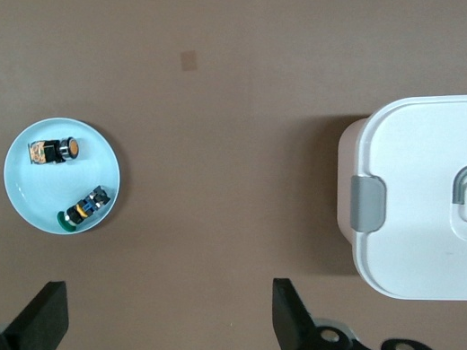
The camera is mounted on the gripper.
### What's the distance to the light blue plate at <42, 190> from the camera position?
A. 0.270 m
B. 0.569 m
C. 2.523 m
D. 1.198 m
B. 0.569 m

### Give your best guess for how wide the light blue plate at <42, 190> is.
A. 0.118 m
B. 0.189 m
B. 0.189 m

